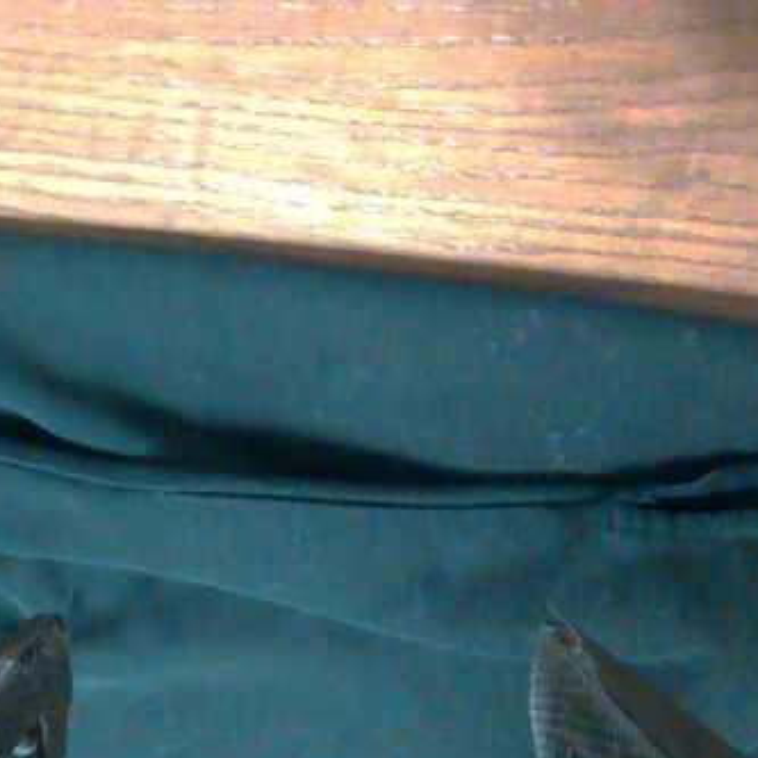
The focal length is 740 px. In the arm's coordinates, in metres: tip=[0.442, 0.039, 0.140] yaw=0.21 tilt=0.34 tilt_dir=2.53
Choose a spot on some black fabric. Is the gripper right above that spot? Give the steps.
Black fabric: pixel (292, 465)
Spot straight below the gripper: (415, 436)
Offset right in the image ≈ -0.040 m
Offset up in the image ≈ -0.012 m
Image right, in the arm's axes = (cos(yaw), sin(yaw)) = (cos(0.21), sin(0.21)) = (0.978, 0.208)
Image up, in the arm's axes = (-sin(yaw), cos(yaw)) = (-0.208, 0.978)
Move = offset right * image right + offset up * image up = -0.040 * (0.978, 0.208) + (-0.012) * (-0.208, 0.978) = (-0.037, -0.020) m
Target = tip + move = (0.442, 0.039) + (-0.037, -0.020) = (0.405, 0.019) m
Distance to move = sqrt((-0.037)^2 + (-0.020)^2) = 0.042 m
Lined up (within 0.02 m)? 0.042 >= 0.02, so no
